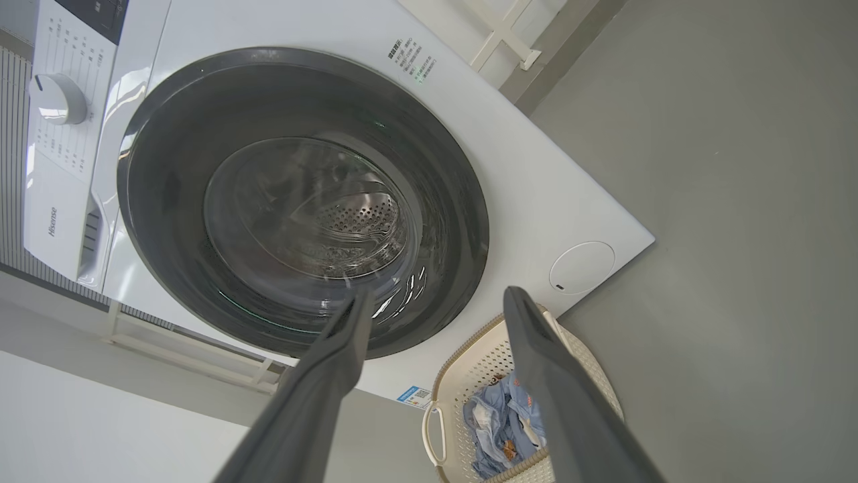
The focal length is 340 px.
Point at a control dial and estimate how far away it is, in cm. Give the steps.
Location: (56, 97)
Edges: (58, 74), (58, 125)
Size in the image = 125 - 74 = 51 px
Physical size ≈ 5.4 cm
Distance = focal length · physical size / size in the image = 340 · 5.4 / 51 = 36.0 cm
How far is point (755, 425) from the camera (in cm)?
34.5
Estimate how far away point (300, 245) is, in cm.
54.0
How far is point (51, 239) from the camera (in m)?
0.442
